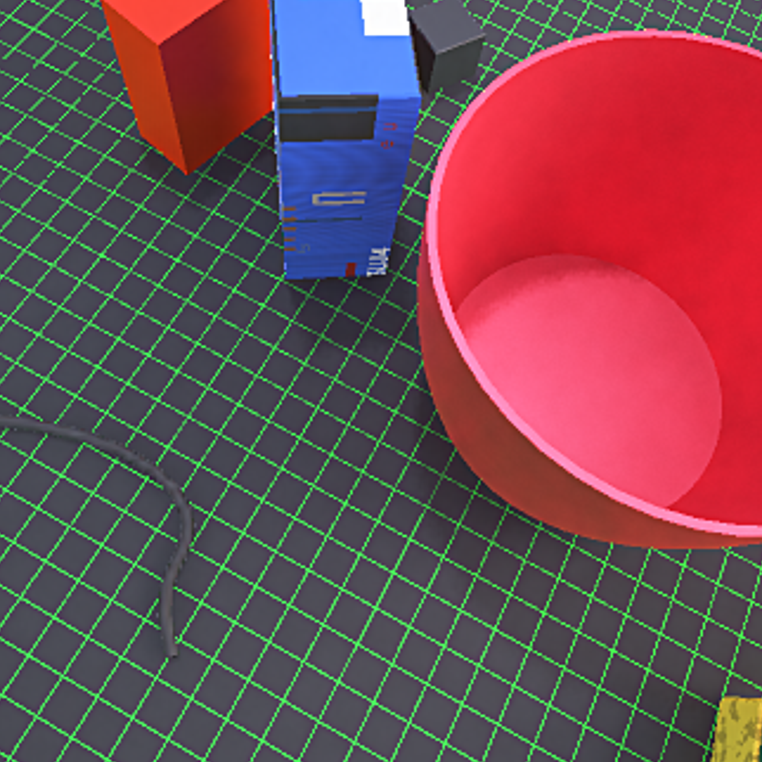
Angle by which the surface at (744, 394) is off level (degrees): 72°
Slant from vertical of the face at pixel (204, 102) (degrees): 0°
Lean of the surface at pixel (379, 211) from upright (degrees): 0°
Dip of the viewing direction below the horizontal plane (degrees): 69°
